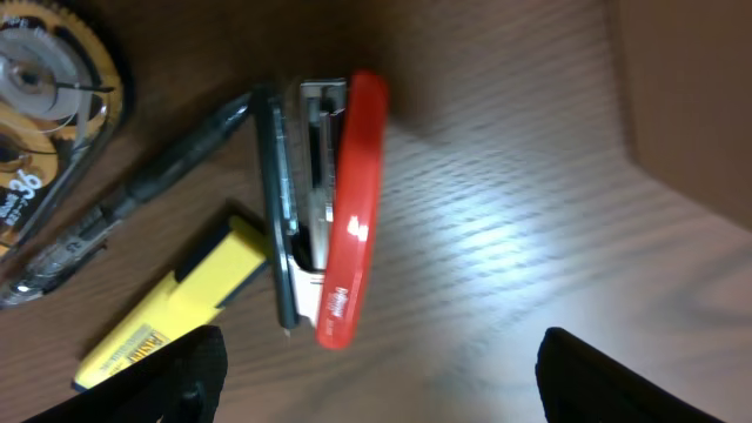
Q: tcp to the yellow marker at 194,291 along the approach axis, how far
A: approximately 4 centimeters
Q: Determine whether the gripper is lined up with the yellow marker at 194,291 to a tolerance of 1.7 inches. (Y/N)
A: N
